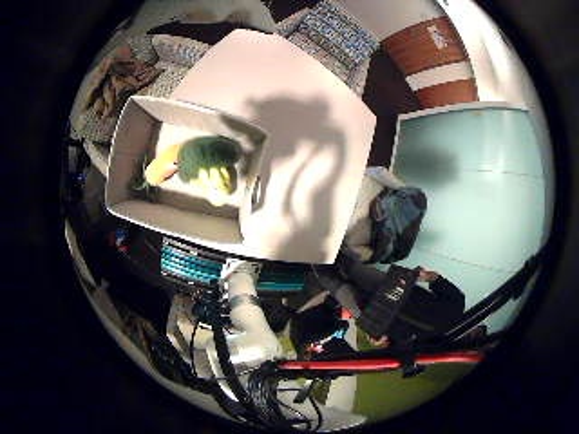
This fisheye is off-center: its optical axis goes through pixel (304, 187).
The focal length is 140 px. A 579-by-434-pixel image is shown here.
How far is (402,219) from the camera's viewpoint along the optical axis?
1184 mm

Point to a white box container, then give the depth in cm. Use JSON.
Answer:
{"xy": [185, 225], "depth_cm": 21.3}

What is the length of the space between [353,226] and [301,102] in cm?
102.7

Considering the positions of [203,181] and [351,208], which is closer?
[203,181]

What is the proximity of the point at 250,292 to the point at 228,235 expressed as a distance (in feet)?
0.777

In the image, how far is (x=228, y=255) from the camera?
391 millimetres

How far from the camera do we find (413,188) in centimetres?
122.9

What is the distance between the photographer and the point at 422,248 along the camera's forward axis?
54.39 inches

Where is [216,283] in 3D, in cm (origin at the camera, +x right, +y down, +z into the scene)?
(-33.6, 36.8, 36.5)

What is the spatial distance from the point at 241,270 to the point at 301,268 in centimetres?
26.1

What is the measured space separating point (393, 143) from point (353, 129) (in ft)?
7.928

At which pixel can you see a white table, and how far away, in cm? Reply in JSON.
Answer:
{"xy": [312, 118], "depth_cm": 47.6}

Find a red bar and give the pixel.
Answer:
[380,364]

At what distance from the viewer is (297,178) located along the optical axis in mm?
462

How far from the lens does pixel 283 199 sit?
440mm

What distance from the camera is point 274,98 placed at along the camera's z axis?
0.399 meters

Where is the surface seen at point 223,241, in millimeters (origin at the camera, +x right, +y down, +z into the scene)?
(-157, 108, 217)

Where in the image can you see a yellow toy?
(163, 169)

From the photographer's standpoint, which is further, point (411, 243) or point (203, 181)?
point (411, 243)

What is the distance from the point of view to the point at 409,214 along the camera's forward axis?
1156 millimetres

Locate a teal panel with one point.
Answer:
[471,190]

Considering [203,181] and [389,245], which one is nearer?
[203,181]

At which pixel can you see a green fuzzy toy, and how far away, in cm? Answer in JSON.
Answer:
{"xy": [210, 158], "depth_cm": 23.6}
